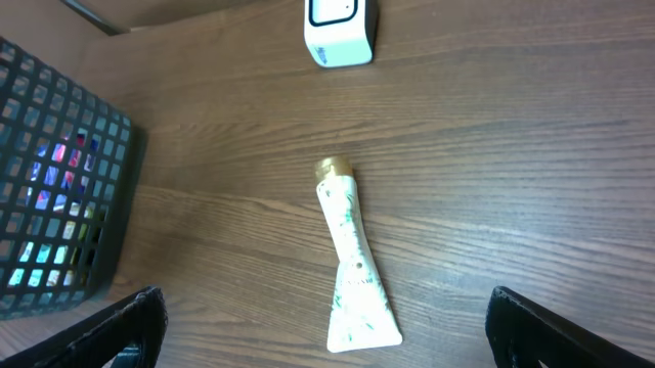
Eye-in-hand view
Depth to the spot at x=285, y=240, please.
Depth: 0.445 meters.
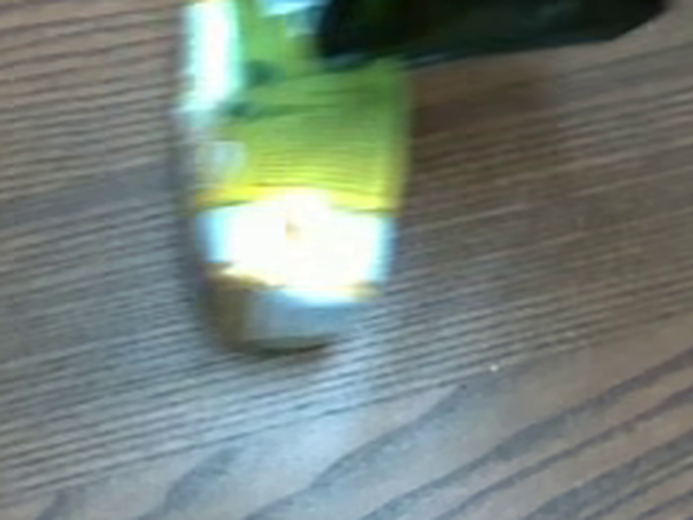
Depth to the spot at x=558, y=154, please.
Depth: 0.302 meters.
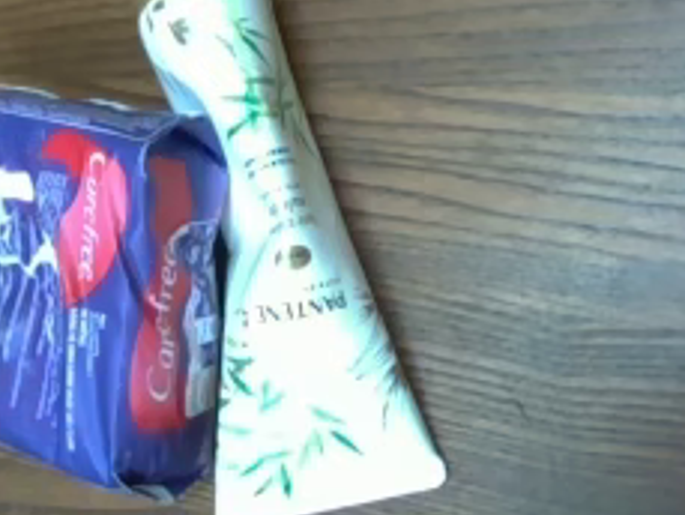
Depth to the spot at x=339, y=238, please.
Depth: 0.328 meters.
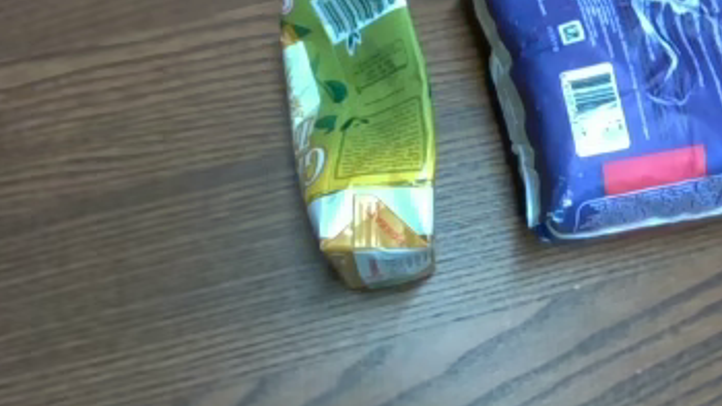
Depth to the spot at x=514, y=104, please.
Depth: 0.259 meters.
